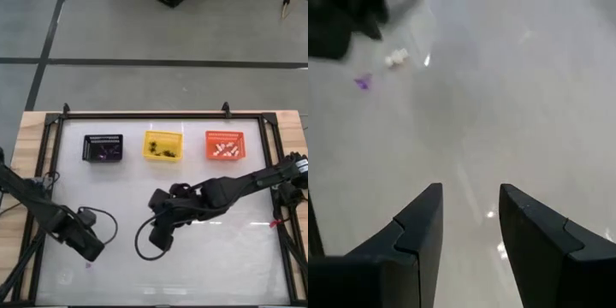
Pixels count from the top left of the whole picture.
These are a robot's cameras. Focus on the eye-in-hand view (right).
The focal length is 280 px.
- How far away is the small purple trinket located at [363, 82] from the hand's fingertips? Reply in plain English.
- Straight-line range from the fingertips to the small purple trinket located at [363, 82]: 12.9 inches.
